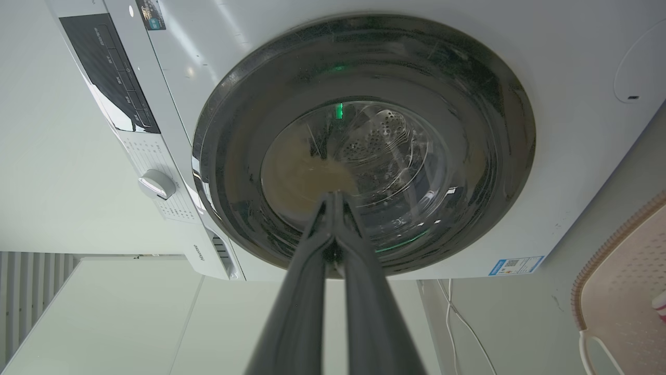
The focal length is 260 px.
In terms of distance from the camera, by what margin does pixel (x=410, y=124) exceed pixel (x=472, y=50)? Round it.

10 cm

Camera distance of pixel (x=324, y=85)? Round it.

31 cm

What's the z-distance of pixel (x=153, y=321) from the camera? Round it.

126 cm

Pixel (x=397, y=19) or pixel (x=386, y=96), farther from camera?

pixel (x=386, y=96)

Measure the straight-line distance from pixel (x=346, y=90) to pixel (x=324, y=85). Round it.

3 cm

